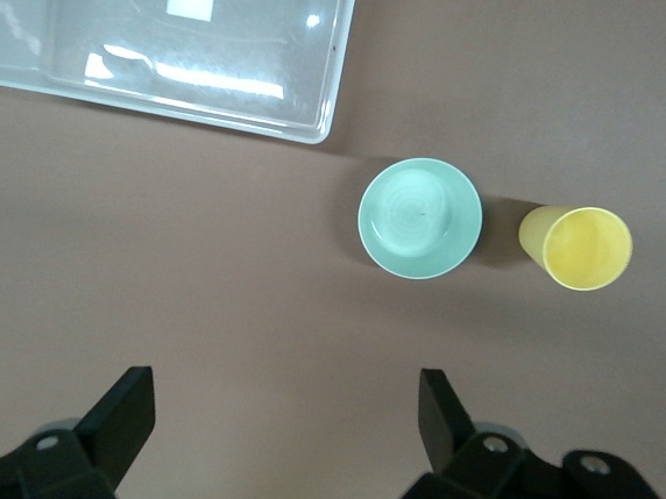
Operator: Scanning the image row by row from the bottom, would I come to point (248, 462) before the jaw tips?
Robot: Yes.
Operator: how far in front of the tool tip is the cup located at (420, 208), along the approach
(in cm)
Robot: I'd say 32.1 cm.
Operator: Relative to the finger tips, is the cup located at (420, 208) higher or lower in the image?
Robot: The cup located at (420, 208) is higher in the image.
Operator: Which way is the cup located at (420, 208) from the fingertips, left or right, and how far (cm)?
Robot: About 12.3 cm right, I think.
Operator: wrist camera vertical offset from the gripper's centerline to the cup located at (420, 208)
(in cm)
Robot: Moving 5.1 cm up aligns it.
